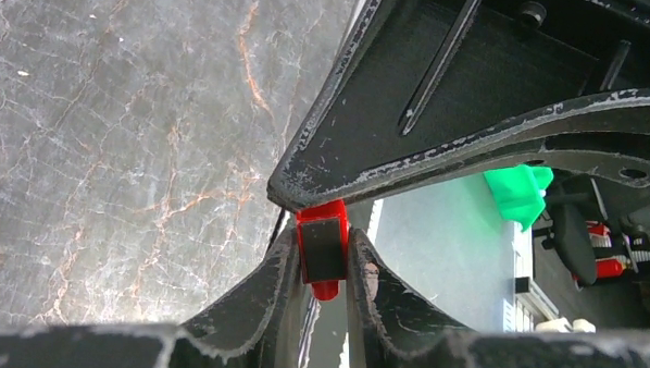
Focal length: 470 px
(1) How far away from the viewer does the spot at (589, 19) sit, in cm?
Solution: 11.4 centimeters
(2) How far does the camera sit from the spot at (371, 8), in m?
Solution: 0.121 meters
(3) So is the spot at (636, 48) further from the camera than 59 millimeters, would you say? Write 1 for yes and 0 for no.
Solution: 1
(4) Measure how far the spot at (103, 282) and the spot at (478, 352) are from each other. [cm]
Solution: 31.7 centimeters
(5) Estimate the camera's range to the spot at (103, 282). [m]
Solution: 0.305 meters
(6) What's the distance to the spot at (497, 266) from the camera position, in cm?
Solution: 77.3 centimeters
